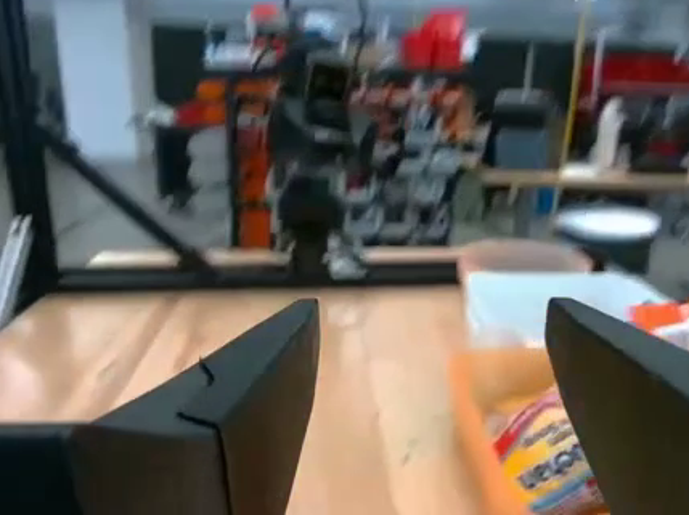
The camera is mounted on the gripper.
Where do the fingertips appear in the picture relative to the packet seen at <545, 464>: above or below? above
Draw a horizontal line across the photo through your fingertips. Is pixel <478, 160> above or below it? above
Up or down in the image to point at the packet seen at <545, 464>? down
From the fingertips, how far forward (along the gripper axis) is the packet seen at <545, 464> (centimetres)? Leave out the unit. 16.8
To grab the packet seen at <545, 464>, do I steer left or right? right
